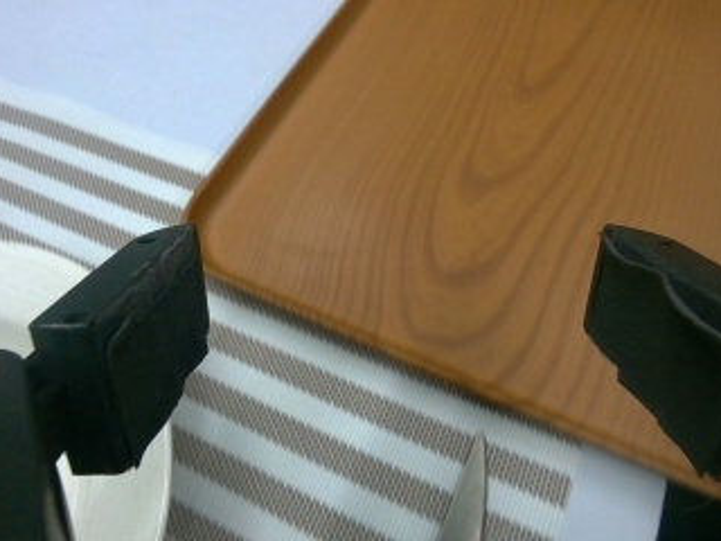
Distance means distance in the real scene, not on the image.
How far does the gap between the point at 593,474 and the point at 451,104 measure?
19.3cm

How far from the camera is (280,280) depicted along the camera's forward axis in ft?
0.734

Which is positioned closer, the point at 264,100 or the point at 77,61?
the point at 264,100

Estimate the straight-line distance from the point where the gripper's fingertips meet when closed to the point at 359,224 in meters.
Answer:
0.128

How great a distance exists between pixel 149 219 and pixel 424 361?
15.7cm

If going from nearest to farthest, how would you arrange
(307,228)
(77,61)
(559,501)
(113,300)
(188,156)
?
(113,300) → (559,501) → (307,228) → (188,156) → (77,61)

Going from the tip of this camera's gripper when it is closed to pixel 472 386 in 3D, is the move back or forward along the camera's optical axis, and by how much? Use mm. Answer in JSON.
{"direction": "forward", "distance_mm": 80}

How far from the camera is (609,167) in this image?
0.796 feet

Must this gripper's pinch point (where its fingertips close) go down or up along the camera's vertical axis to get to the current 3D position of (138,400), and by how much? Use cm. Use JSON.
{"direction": "down", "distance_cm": 1.8}

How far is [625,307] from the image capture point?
89 mm

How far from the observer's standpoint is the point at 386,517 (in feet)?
0.582

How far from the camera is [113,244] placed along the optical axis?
245 millimetres

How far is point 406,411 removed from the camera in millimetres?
194

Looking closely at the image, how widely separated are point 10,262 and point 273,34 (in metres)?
0.209

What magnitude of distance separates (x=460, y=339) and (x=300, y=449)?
0.078m

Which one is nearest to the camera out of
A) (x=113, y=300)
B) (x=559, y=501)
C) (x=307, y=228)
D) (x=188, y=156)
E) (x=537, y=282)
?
(x=113, y=300)

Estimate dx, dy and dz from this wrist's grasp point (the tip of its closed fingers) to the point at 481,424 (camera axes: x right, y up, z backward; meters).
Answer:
(0.036, -0.058, -0.078)

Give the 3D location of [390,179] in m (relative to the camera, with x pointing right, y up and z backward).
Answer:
(0.015, 0.046, -0.248)

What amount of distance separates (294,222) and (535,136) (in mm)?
133

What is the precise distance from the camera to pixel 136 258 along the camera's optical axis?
0.084 m

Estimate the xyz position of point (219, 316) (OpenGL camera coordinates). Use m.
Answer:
(-0.063, -0.021, -0.220)

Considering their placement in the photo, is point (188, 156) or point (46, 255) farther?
point (188, 156)

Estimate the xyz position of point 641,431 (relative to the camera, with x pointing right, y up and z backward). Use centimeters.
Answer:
(10.6, -6.1, -18.2)

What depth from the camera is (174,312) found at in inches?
3.36

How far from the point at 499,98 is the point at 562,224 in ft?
0.284

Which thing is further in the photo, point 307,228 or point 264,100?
point 264,100

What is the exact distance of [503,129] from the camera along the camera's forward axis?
259mm
